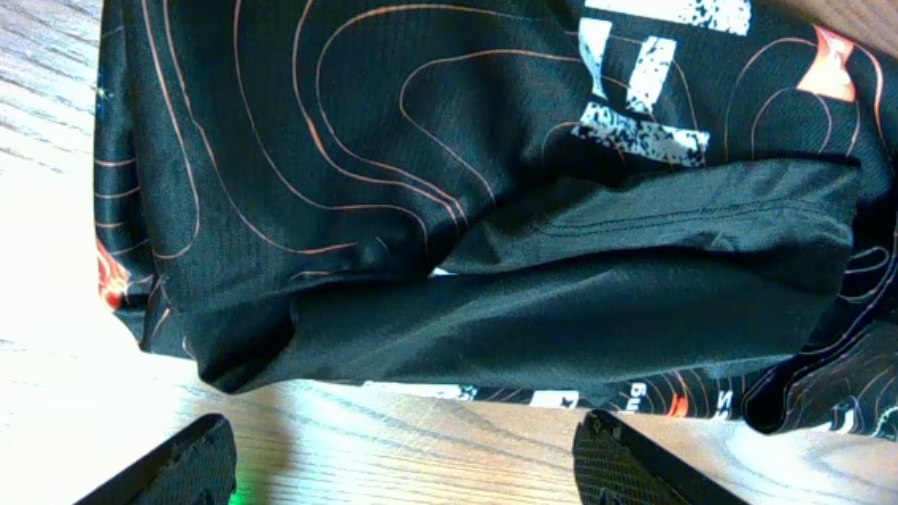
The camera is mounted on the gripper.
To bring the fingertips to the orange-red logo at column 824, row 62, the gripper must move 14.2 centimeters right, 5.5 centimeters up and 11.4 centimeters forward.
The alignment correction needed for the white lettering at column 641, row 65 in the gripper's frame is 7.5 centimeters right and 5.5 centimeters up.
Projected onto the approach axis, the distance from the fingertips to the white lettering at column 641, row 65 comes to 10.1 centimeters.
